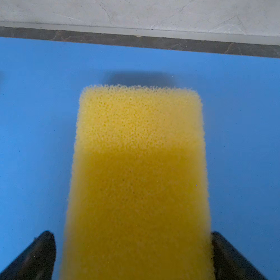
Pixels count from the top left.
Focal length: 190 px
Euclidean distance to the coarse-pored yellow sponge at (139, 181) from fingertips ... 2.8cm.
